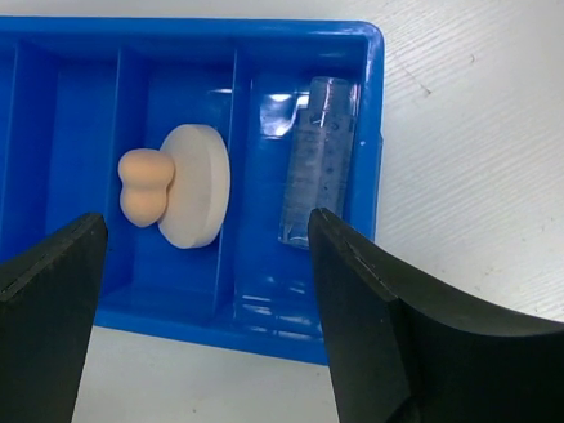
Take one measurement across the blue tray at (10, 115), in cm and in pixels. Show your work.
True span ≈ 19.6 cm
Edges: (113, 327), (141, 20)
Span in the image = sqrt((141 - 113)^2 + (327 - 20)^2) = 308 px
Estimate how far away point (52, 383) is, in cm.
10.3
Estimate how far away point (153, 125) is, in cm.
40.3
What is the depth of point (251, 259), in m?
0.38
